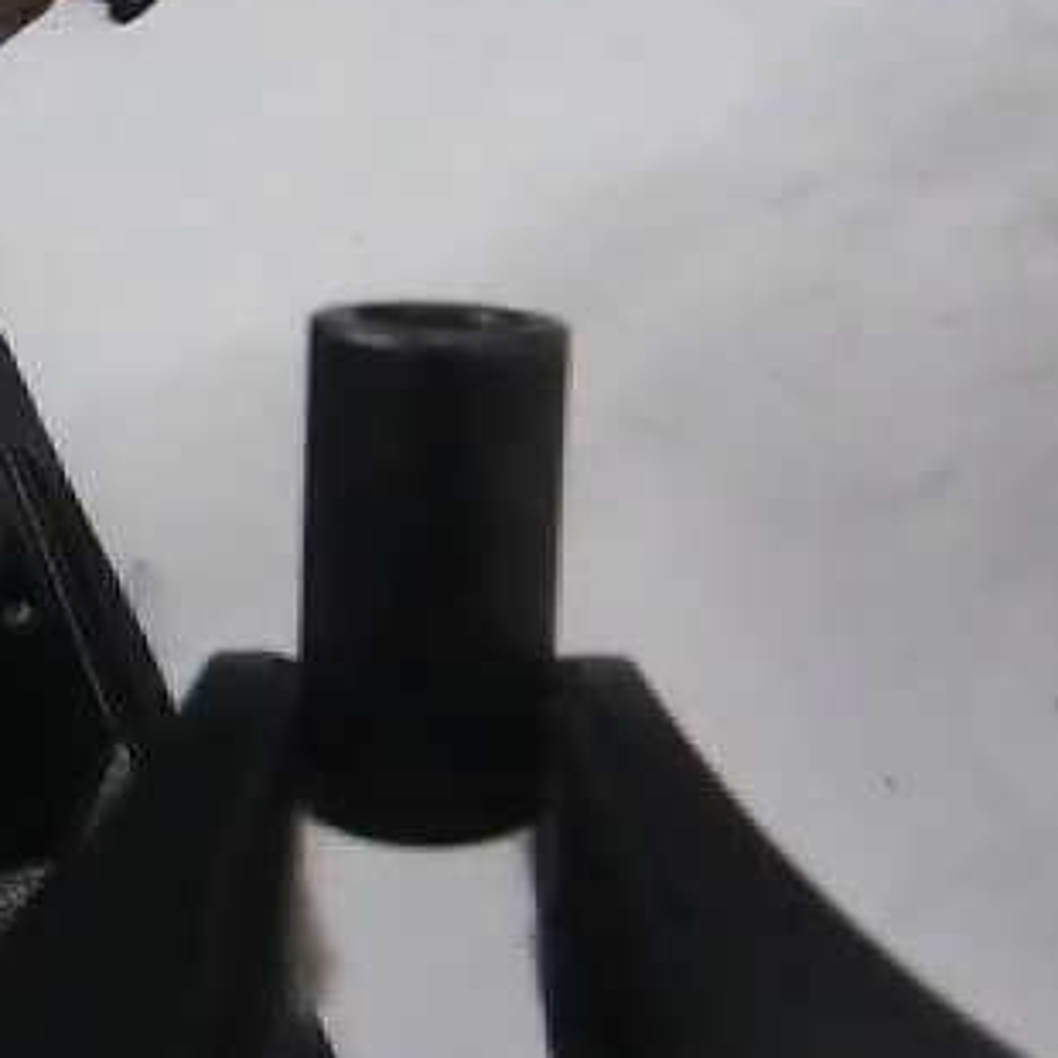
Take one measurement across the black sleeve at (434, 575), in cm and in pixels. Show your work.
Actual span ≈ 1.7 cm
Opposite edges: (303, 570), (559, 580)
Span in pixels = √((559 − 303)² + (580 − 570)²) = 256 px
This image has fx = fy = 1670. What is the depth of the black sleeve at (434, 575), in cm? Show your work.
Depth = focal length × actual span ÷ span in pixels = 1670 × 1.7 ÷ 256 = 11.1 cm
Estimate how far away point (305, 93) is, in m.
0.588
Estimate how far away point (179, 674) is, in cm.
42.5
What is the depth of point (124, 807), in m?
0.092
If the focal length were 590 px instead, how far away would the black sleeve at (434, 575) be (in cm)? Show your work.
Depth = focal length × actual span ÷ span in pixels = 590 × 1.7 ÷ 256 = 3.9 cm
